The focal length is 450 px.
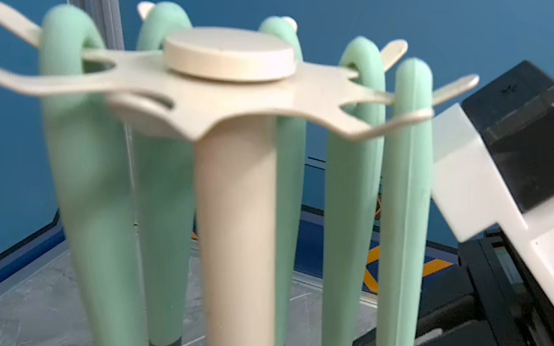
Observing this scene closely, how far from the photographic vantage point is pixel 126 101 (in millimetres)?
91

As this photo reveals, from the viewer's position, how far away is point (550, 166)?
0.12 m

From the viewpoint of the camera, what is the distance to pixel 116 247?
12.6cm

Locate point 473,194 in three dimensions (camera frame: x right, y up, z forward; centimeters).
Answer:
(5.7, -0.6, 12.3)

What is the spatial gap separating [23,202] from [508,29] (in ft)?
2.16

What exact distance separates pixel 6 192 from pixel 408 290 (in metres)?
0.68

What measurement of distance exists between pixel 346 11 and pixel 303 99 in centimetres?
51.2

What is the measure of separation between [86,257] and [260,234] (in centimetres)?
4.5

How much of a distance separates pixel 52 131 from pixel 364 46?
71mm

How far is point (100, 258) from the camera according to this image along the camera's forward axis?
12.5 centimetres

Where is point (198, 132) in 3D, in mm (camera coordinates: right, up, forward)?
(-12, 6, 84)

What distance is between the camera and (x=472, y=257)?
0.18 m

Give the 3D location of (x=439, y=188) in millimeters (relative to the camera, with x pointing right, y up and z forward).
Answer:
(47, -4, 125)

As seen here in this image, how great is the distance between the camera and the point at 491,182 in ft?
0.39

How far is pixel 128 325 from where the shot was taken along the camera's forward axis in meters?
0.14

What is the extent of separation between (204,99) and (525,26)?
50.5cm

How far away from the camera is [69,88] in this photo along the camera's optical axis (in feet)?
0.32

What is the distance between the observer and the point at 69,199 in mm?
117
